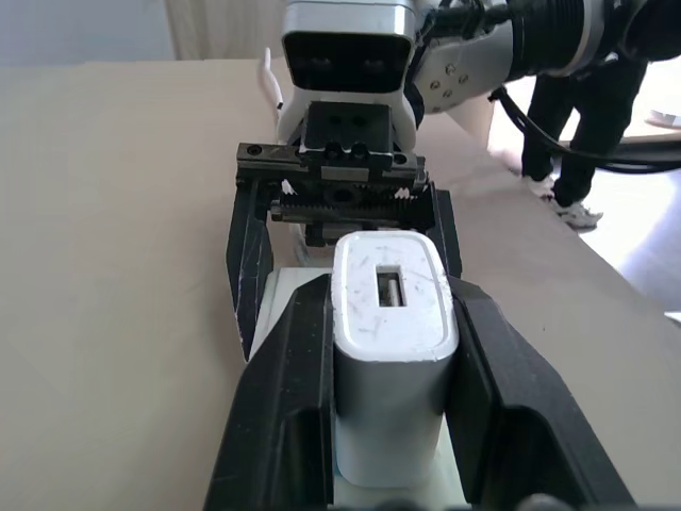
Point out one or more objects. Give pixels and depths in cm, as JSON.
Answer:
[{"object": "white charger", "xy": [394, 330], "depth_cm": 7.2}]

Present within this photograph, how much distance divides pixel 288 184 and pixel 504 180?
0.191m

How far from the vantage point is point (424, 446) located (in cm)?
8.2

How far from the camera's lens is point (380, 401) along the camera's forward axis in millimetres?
73

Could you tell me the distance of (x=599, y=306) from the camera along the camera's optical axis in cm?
20.3

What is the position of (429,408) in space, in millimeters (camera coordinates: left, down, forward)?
(-16, 27, 75)

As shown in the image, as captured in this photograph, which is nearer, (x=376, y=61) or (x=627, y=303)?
(x=376, y=61)

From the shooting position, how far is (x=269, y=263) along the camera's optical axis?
0.519ft

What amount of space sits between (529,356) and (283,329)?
0.041 metres

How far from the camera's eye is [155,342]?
0.174m

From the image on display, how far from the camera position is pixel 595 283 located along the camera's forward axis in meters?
0.216

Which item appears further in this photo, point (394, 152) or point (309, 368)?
point (394, 152)

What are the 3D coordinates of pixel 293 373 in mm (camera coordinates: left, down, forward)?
(7, 17, 63)

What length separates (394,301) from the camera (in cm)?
8.0

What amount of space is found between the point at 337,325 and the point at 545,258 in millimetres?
197

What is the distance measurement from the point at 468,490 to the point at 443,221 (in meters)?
0.104

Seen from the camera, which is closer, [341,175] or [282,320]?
[282,320]

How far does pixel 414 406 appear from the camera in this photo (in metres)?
0.074
